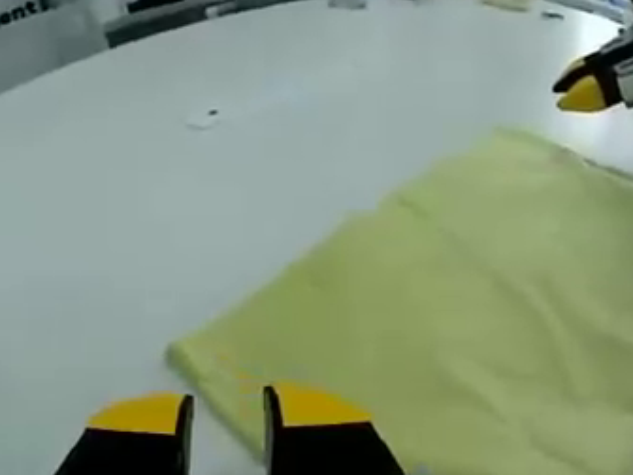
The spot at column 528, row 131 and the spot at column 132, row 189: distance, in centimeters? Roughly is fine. 38 cm
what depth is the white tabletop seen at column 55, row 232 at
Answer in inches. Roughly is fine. 10 in
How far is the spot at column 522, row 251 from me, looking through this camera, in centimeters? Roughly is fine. 23 cm
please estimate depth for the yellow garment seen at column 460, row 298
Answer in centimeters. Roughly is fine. 20 cm
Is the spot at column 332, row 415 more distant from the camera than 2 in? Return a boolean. True
